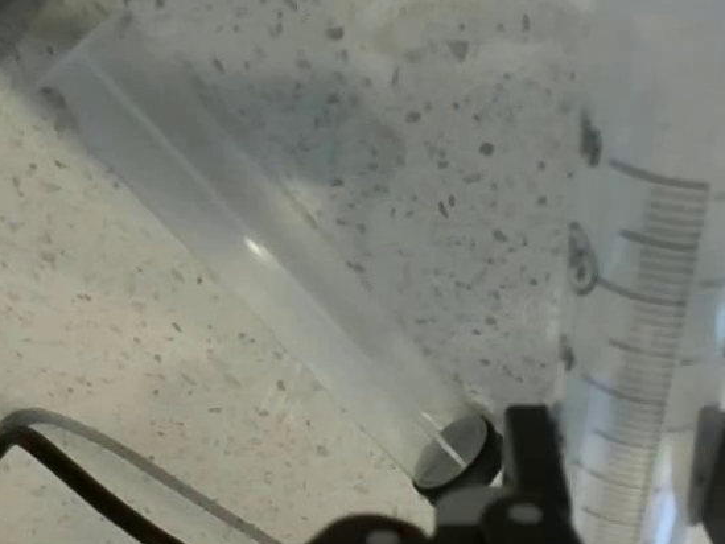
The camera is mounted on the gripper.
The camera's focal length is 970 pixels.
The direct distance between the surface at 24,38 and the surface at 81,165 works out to 34mm.
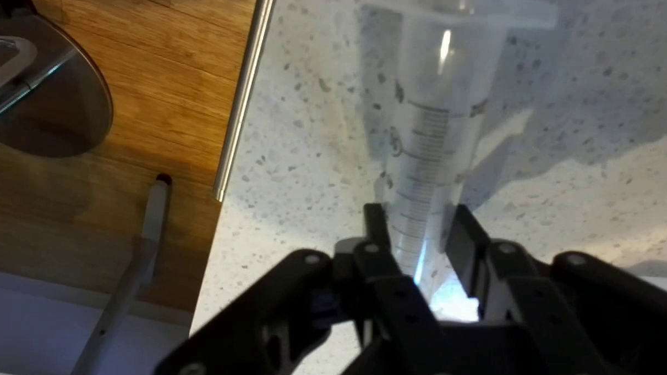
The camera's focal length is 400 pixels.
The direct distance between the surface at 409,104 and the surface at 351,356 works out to 189mm.
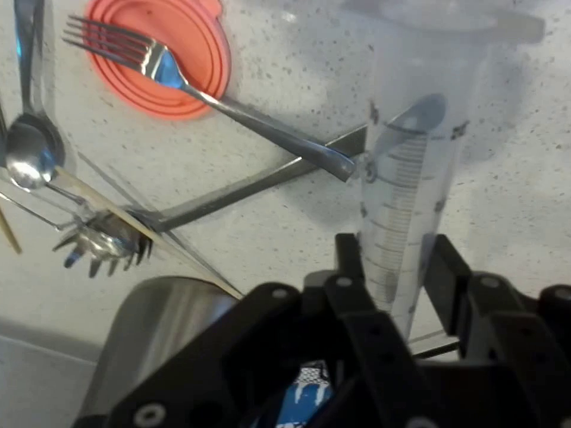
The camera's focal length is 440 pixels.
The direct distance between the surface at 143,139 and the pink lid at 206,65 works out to 91mm.
